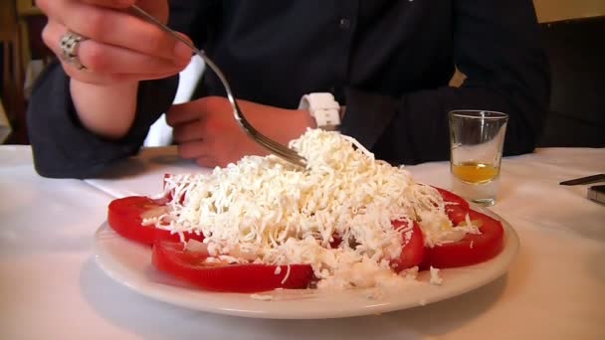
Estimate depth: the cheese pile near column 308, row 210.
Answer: 47.6cm
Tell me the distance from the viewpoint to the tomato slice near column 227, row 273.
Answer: 41.2cm
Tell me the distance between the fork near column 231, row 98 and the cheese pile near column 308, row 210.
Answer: 13.7cm
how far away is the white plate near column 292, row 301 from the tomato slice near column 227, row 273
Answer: 3.8cm
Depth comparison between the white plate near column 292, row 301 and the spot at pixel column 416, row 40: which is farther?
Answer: the spot at pixel column 416, row 40
